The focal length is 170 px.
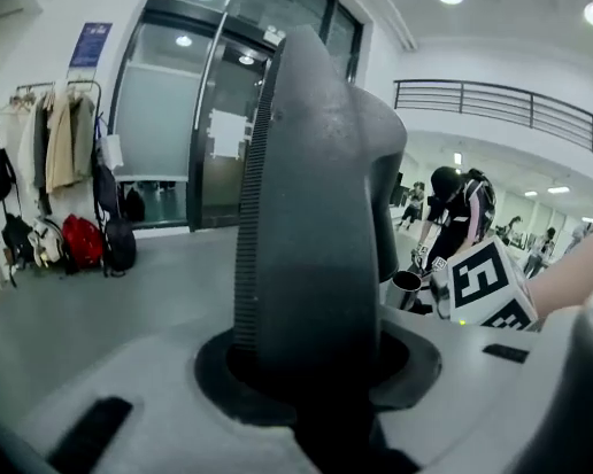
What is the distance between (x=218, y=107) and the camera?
1.693m

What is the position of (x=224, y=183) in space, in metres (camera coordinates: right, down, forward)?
(-0.992, -0.715, 2.215)

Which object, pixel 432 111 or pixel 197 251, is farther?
pixel 432 111

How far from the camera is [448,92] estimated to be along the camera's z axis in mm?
2089

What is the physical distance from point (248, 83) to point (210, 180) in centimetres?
141.2

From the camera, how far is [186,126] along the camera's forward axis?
160.6cm

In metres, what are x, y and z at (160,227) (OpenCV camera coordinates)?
(-1.681, -0.068, 1.872)

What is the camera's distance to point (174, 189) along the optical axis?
1.868 meters

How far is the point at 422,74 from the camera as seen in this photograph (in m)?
2.386

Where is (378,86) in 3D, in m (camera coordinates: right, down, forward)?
(1.833, -3.425, 2.788)

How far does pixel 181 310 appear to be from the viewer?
108.1 cm

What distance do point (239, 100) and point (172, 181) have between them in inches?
52.63

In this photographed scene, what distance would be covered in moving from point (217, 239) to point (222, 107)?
1.659m

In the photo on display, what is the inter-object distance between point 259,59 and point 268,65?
0.552ft

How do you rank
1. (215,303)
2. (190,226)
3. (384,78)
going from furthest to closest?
(384,78), (190,226), (215,303)

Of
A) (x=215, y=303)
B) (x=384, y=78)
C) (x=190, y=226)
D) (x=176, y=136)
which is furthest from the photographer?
(x=384, y=78)

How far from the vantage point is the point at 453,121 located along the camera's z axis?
7.378 ft

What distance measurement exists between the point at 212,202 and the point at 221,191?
7.82 inches

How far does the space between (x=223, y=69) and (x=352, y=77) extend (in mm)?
2807

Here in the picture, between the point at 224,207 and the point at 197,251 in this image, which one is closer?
the point at 197,251

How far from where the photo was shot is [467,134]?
6.981ft

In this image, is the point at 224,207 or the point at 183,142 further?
the point at 224,207

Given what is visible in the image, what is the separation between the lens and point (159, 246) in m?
1.680
